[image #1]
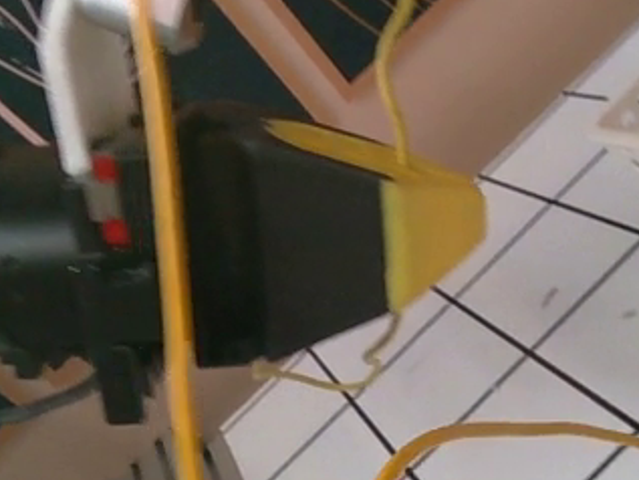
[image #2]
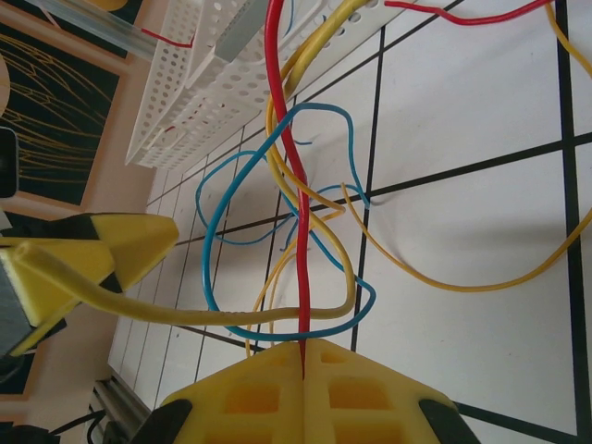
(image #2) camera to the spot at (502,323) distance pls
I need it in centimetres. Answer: 13.5
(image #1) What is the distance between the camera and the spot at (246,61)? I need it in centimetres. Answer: 66.1
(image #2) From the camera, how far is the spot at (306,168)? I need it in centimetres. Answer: 27.5
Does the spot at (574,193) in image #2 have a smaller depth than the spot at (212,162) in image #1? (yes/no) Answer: yes
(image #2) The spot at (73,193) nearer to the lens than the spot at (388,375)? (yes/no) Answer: no
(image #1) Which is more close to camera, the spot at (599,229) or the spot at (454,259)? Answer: spot at (454,259)
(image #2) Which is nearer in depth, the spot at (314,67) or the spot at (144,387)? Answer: spot at (314,67)
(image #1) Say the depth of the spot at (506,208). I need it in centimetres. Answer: 59.9
